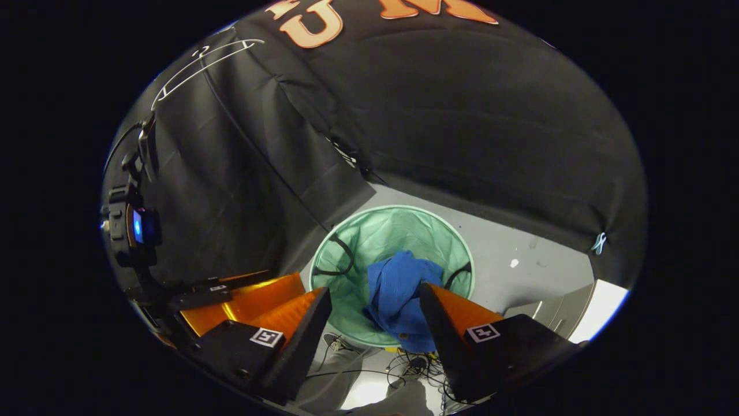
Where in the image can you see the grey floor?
(519, 242)

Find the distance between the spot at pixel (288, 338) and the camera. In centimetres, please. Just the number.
7.2

